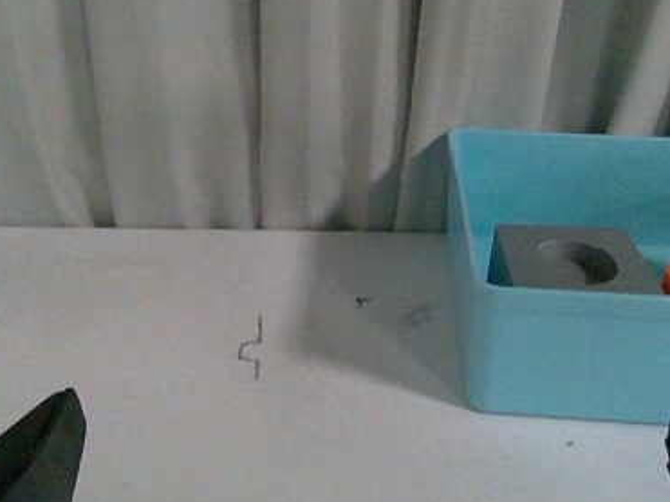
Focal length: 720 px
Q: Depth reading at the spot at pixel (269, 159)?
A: 61 cm
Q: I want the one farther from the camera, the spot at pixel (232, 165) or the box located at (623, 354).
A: the spot at pixel (232, 165)
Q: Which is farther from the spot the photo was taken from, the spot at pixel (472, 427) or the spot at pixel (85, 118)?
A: the spot at pixel (85, 118)
